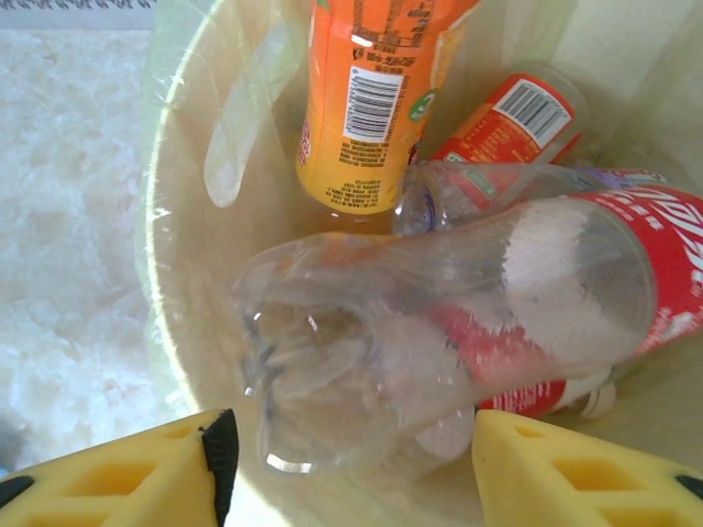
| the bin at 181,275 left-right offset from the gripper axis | 0.06 meters left |
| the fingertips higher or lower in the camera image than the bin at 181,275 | lower |
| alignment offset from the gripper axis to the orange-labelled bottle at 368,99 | 0.01 meters right / 0.06 meters up |
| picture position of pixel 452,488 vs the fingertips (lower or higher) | lower |
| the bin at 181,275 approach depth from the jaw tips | 0.06 meters |
